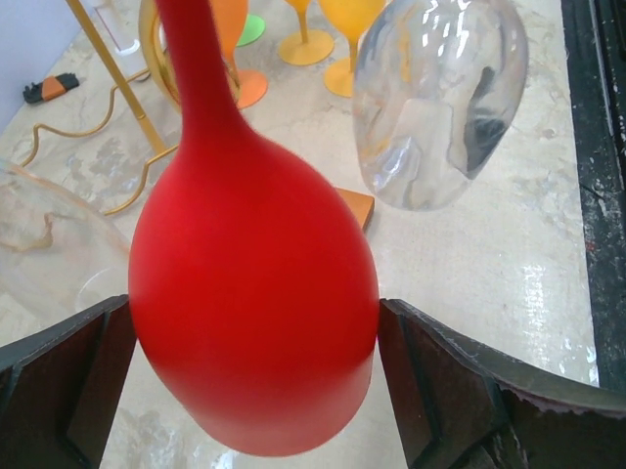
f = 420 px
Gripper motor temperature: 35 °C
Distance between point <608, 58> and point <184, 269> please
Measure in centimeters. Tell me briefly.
From point <608, 58> to point <184, 269> it is 57.1 cm.

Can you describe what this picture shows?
A gripper holds an upside-down glass over a pale, marble-look surface, with clear glasses and more colorful stemmed glasses around it.

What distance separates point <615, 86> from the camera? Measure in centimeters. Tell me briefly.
In camera coordinates, point <615, 86> has a depth of 46.7 cm.

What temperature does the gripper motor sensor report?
35 °C

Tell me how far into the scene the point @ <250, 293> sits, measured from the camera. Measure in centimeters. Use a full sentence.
Relative to the camera, the point @ <250, 293> sits at a depth of 9.9 cm.

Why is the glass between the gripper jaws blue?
It isn't blue; it's red.

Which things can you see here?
Gripper jaws, colorful stemmed glasses, clear glasses, a gold stand

